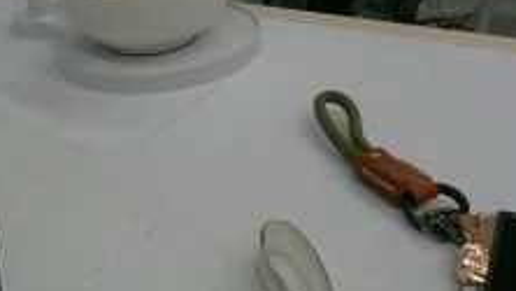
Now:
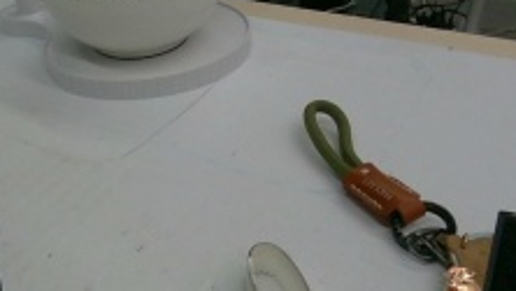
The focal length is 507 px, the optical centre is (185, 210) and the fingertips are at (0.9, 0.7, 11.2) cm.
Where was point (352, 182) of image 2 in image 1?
[364, 165]
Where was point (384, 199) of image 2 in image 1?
[396, 180]
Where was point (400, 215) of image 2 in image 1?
[412, 197]
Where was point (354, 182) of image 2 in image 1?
[365, 166]
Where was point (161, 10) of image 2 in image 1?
[172, 6]
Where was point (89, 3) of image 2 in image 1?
out of view
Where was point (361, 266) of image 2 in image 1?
[373, 245]
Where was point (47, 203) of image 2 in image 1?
[59, 189]
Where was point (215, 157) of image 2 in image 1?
[225, 145]
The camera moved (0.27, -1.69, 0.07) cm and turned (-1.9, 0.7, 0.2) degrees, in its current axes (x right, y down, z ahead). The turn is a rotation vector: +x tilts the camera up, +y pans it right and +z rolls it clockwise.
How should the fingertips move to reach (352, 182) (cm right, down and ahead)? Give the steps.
Same point in image 1: (364, 165)
Lens distortion: small
Without the rotation = (364, 165) rotated by (1.9, -0.7, -0.2) degrees = (357, 148)
Shift in y = 148 - 182 = -34 px
Pixels from centre = 148 - 210 = -62 px
Depth = (focal length * move down - pixels from centre * move ahead) / shift = (507 * (-1.69) - (-62) * 0.07) / (-34) = (-856.83 - (-4.34)) / (-34) = -852.49 / (-34) = 25.1 cm
Right of the camera = (x - centre x) * depth / focal length = (352 - 185) * 25.1 / 507 = 8.3 cm
Down from the camera = (y - centre y) * depth / focal length = (182 - 210) * 25.1 / 507 = -1.4 cm
From the fingertips = (right, down, depth) - fingertips = (8.3, -1.4, 25.1) - (0.9, 0.7, 11.2) = (7.4, -2.1, 13.9) cm
Would the fingertips close on that exact spot? no
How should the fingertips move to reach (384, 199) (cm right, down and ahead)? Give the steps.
Same point in image 1: (396, 180)
Lens distortion: small
Without the rotation = (396, 180) rotated by (1.9, -0.7, -0.2) degrees = (389, 163)
Shift in y = 163 - 199 = -36 px
Pixels from centre = 163 - 210 = -47 px
Depth = (focal length * move down - pixels from centre * move ahead) / shift = (507 * (-1.69) - (-47) * 0.07) / (-36) = (-856.83 - (-3.29)) / (-36) = -853.54 / (-36) = 23.7 cm
Right of the camera = (x - centre x) * depth / focal length = (384 - 185) * 23.7 / 507 = 9.3 cm
Down from the camera = (y - centre y) * depth / focal length = (199 - 210) * 23.7 / 507 = -0.5 cm
From the fingertips = (right, down, depth) - fingertips = (9.3, -0.5, 23.7) - (0.9, 0.7, 11.2) = (8.4, -1.2, 12.5) cm
Would the fingertips close on that exact spot? no
